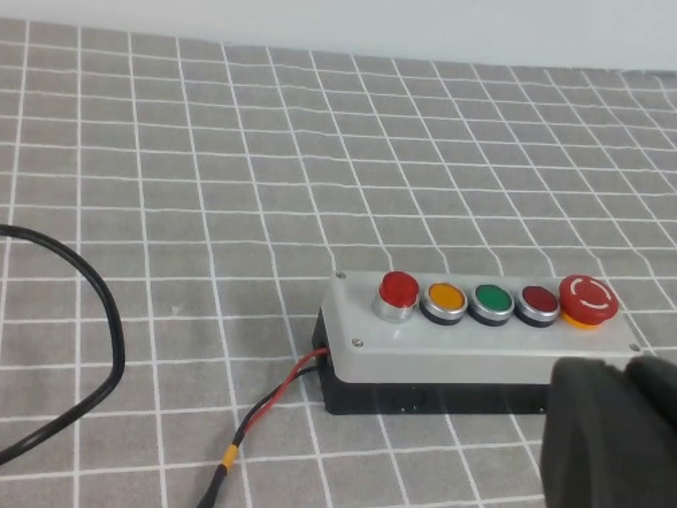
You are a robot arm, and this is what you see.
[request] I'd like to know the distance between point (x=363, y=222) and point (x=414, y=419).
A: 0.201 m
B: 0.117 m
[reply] A
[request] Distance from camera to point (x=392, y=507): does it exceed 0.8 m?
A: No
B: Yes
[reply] A
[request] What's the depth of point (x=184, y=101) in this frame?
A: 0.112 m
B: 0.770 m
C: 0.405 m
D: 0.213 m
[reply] B
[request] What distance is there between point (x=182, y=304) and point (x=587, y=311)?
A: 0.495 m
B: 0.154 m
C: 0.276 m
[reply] C
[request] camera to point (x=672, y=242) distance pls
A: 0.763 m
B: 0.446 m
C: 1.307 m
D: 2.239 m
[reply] A
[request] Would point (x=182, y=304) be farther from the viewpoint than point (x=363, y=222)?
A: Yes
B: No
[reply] B
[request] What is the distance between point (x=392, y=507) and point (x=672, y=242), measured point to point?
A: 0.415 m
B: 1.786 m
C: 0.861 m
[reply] A
